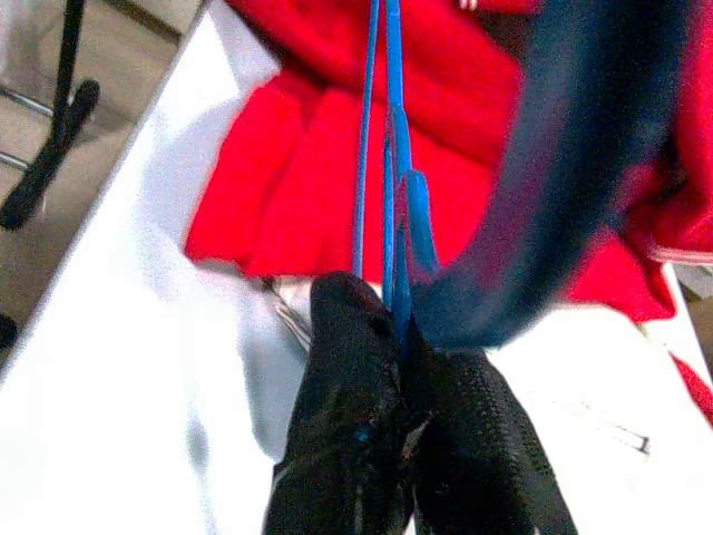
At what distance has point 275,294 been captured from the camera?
0.202 meters

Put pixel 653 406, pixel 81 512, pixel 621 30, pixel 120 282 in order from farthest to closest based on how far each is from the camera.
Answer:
1. pixel 653 406
2. pixel 120 282
3. pixel 81 512
4. pixel 621 30

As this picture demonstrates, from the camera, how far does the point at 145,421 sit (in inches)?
5.99

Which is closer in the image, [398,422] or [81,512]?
[398,422]

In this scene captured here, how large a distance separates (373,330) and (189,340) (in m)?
0.122

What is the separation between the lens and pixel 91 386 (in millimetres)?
147

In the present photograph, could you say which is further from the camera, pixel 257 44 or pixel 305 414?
pixel 257 44

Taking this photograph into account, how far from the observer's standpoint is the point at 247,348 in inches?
7.31

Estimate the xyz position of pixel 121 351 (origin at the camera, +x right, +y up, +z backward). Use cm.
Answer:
(-8.3, -3.2, -15.7)

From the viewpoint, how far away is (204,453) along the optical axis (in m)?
0.159

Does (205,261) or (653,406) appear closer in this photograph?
(205,261)

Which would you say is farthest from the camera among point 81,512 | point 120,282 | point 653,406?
point 653,406

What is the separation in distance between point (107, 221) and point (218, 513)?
11.5cm

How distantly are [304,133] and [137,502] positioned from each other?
0.171 meters

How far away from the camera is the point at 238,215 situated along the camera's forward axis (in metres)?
0.198

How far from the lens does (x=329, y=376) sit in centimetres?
6.5

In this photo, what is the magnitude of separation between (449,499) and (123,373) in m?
0.134

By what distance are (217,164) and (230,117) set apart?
0.118 ft

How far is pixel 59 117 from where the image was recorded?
84.8 centimetres

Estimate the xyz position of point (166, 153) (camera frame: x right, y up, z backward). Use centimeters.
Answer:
(-8.5, 4.8, -19.9)

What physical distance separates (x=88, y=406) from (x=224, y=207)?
0.093 meters

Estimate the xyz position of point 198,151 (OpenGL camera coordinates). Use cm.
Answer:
(-7.4, 5.2, -20.9)

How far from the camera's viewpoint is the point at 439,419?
0.061 meters
